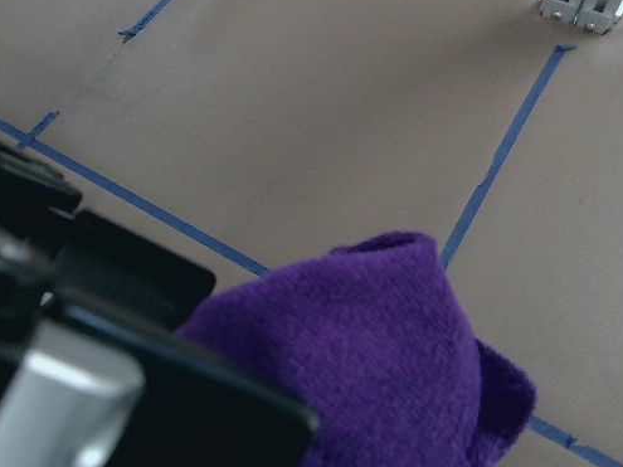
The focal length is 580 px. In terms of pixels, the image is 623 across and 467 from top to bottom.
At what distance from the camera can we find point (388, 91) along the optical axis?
559 mm

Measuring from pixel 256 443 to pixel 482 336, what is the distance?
1.193 feet

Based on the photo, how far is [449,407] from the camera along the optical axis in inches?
4.97

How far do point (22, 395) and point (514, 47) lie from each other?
22.97 inches

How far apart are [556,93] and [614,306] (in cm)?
20.7

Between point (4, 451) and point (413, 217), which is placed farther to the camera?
point (413, 217)

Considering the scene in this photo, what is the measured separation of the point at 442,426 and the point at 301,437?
0.035m

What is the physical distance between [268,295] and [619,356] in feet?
1.297

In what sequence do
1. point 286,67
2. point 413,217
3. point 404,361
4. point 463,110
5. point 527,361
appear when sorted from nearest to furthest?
point 404,361
point 527,361
point 413,217
point 463,110
point 286,67

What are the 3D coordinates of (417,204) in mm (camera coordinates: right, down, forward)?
(89, -25, 499)

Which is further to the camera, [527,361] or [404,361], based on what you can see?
[527,361]

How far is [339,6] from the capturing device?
0.617m

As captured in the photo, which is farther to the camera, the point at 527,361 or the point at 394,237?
the point at 527,361

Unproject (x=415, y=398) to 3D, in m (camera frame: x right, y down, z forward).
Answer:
(0.022, 0.034, 0.123)

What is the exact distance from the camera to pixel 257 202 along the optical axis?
0.507 metres

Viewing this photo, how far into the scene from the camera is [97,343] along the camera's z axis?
0.095m

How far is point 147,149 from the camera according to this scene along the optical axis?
21.32 inches

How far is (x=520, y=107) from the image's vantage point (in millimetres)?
541

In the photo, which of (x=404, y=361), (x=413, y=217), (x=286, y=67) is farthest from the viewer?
(x=286, y=67)

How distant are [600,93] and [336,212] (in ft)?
0.883

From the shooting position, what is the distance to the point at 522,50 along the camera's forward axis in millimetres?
573

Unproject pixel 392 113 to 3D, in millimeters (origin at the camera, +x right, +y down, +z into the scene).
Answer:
(75, -112, 545)

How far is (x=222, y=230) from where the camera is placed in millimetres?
495
